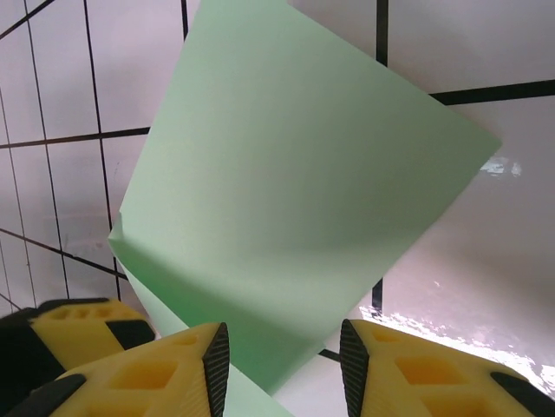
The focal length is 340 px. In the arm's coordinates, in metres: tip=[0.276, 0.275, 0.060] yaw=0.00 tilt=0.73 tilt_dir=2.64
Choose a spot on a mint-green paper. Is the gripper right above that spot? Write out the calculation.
Mint-green paper: at (296, 165)
Spot straight below the gripper: (362, 286)
Offset right in the picture ~ -0.027 m
Offset up in the picture ~ 0.047 m
Picture right, in the arm's axes = (cos(yaw), sin(yaw)) = (cos(0.00), sin(0.00)) = (1.000, 0.000)
Picture up, in the arm's axes = (-sin(yaw), cos(yaw)) = (0.000, 1.000)
Move = offset right * picture right + offset up * picture up = -0.027 * (1.000, 0.000) + 0.047 * (0.000, 1.000) = (-0.027, 0.047) m
New position = tip + move = (0.276, 0.275) + (-0.027, 0.047) = (0.249, 0.322) m
Distance to move = sqrt((-0.027)**2 + 0.047**2) = 0.054 m
Lined up (within 0.02 m)? 0.054 >= 0.02, so no
